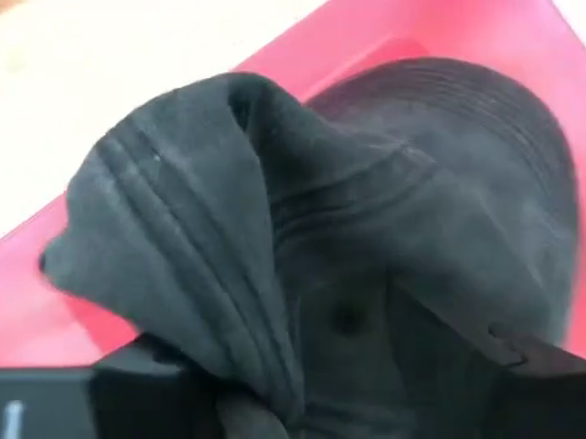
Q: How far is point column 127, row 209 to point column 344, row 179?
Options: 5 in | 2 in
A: 2 in
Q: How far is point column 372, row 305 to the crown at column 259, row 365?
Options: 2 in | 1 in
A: 2 in
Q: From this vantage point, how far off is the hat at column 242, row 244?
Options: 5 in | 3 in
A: 3 in
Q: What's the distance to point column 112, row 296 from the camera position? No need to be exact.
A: 3 in
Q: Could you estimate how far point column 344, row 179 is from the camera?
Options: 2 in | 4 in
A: 4 in
